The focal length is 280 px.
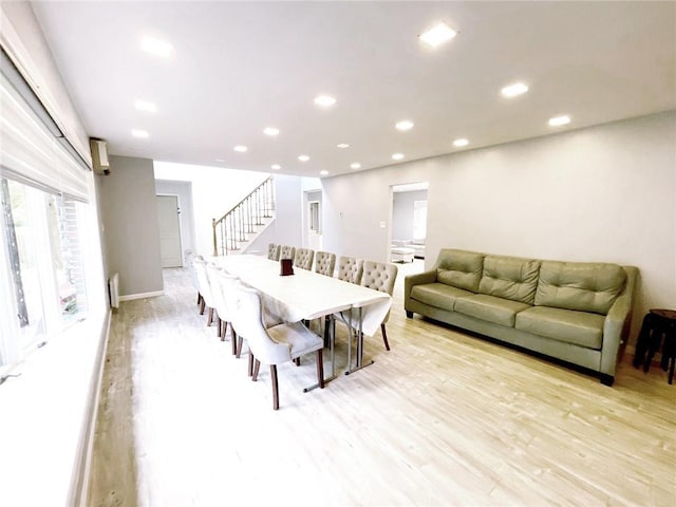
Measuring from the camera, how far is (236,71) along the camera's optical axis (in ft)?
6.41

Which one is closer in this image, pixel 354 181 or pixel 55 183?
pixel 55 183

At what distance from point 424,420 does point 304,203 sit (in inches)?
276

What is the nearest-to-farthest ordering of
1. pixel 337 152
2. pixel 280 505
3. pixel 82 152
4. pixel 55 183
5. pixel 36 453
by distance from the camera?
pixel 36 453 < pixel 280 505 < pixel 55 183 < pixel 82 152 < pixel 337 152

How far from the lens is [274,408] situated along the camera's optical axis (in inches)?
84.4

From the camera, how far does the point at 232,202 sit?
7977 mm

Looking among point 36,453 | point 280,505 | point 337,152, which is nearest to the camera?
point 36,453

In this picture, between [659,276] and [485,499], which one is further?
[659,276]

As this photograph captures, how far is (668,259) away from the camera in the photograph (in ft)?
9.12

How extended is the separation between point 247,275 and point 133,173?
10.3 ft

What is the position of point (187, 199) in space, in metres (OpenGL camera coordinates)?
(-4.30, 1.55, -7.93)

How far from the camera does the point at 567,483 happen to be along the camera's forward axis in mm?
1550

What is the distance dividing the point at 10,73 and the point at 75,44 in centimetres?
68

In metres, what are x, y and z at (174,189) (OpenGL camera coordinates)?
(-4.60, 1.80, -7.82)

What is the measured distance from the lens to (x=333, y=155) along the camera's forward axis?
4.66 metres

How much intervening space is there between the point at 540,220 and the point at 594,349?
1732mm

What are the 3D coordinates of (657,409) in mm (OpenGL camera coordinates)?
(2470, -1205, -2145)

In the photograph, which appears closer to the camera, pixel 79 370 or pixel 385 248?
pixel 79 370

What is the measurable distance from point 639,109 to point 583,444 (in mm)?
3026

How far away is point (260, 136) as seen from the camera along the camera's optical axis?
11.6 ft

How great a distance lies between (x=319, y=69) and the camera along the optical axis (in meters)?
1.92

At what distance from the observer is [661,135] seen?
108 inches

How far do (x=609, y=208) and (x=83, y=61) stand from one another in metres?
4.92
